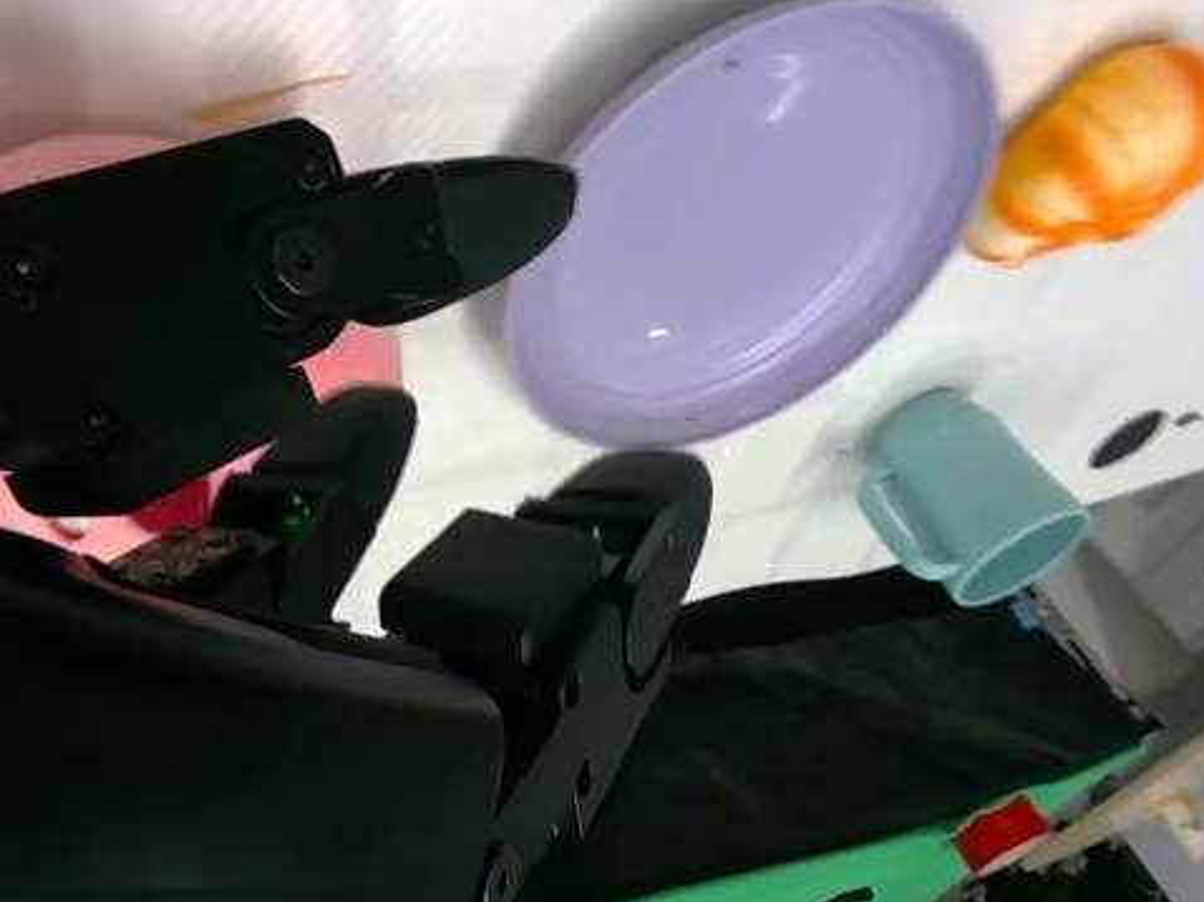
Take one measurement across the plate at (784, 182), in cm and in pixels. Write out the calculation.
Real size ≈ 18.8 cm
Opposite edges: (548, 417), (947, 18)
Apparent size = √((947 − 548)² + (417 − 18)²) = 564 px
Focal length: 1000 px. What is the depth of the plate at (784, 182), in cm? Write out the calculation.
Depth = focal length × real size ÷ apparent size = 1000 × 18.8 ÷ 564 = 33.3 cm
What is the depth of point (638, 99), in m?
0.291
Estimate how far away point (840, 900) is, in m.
1.062
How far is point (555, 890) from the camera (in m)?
0.820
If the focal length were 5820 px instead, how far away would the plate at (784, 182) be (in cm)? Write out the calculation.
Depth = focal length × real size ÷ apparent size = 5820 × 18.8 ÷ 564 = 194.0 cm
